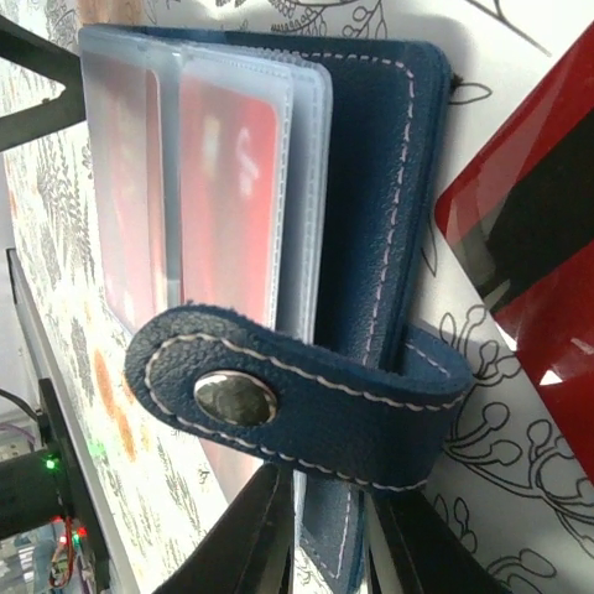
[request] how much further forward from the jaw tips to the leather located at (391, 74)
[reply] around 0.5 centimeters
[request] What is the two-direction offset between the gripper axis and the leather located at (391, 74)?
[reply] right: 0.7 centimeters, up: 6.9 centimeters
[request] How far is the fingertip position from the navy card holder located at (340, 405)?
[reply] around 4.1 centimeters
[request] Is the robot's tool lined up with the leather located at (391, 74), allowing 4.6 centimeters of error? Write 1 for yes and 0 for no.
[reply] 0
